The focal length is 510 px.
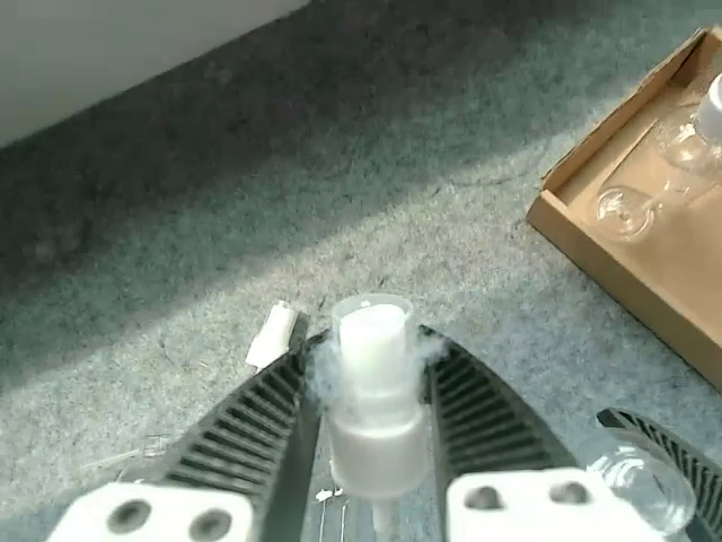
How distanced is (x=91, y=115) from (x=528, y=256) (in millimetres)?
313

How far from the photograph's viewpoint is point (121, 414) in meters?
0.306

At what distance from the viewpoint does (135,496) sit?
0.247ft

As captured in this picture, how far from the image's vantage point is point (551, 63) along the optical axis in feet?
1.153

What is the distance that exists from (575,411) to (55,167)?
0.370 m

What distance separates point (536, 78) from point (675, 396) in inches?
8.67

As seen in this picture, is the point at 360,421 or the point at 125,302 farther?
the point at 125,302

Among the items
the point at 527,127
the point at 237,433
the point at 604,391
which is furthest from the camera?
the point at 527,127

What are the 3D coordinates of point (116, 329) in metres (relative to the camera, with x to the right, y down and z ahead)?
(-0.153, 0.036, 0.320)

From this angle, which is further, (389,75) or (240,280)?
(389,75)

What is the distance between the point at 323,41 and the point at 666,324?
0.940 feet

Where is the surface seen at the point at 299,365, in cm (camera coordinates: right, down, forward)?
(-1.4, 2.2, 11.8)

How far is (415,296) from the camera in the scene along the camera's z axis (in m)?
0.317

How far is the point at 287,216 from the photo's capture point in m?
0.334

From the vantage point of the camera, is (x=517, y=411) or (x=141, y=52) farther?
(x=141, y=52)

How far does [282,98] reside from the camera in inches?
13.94

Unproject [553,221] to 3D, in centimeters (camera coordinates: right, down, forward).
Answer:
(11.1, -2.8, 29.6)

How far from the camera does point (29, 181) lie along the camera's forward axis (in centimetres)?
34.8

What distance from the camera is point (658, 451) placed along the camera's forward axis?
0.181m

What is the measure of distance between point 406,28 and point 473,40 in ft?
0.156

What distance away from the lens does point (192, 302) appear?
1.057 ft

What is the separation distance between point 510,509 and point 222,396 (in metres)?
0.258

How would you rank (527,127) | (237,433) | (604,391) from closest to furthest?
(237,433), (604,391), (527,127)
